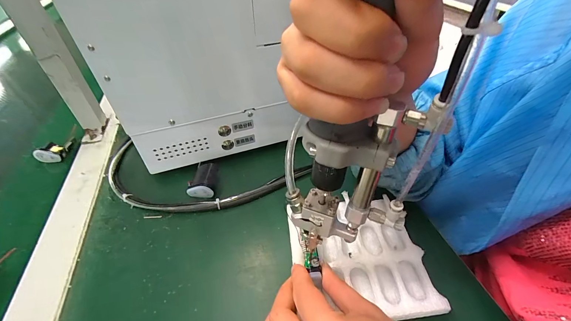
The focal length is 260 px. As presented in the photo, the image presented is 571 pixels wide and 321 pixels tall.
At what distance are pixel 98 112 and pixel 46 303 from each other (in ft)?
0.986

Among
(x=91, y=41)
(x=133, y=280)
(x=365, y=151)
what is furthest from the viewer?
(x=133, y=280)

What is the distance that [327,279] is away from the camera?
23.4 cm

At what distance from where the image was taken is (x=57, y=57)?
1.225 feet

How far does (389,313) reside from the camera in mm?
221

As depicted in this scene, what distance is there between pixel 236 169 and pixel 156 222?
0.399ft

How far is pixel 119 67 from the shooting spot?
264mm

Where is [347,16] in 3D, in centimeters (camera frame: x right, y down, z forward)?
(2.4, -5.5, 9.9)

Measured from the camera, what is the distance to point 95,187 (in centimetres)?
36.3

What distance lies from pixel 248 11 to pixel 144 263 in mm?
294

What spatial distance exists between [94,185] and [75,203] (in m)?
0.033

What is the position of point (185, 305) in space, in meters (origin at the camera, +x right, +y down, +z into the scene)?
(-0.097, 0.139, 0.250)

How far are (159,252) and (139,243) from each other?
0.029 metres

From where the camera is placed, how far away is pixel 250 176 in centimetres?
37.7

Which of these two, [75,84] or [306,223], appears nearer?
[306,223]

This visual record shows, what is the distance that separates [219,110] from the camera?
335mm

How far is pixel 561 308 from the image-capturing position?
0.195 m

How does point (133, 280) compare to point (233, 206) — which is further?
point (233, 206)

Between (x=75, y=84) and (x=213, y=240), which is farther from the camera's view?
(x=75, y=84)

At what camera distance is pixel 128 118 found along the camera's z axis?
0.977ft

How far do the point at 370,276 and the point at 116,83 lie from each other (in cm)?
32.0

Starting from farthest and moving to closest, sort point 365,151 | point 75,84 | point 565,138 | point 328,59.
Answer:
point 75,84 > point 565,138 > point 365,151 > point 328,59

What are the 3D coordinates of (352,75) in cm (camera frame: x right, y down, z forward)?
(2.9, -3.6, 11.1)
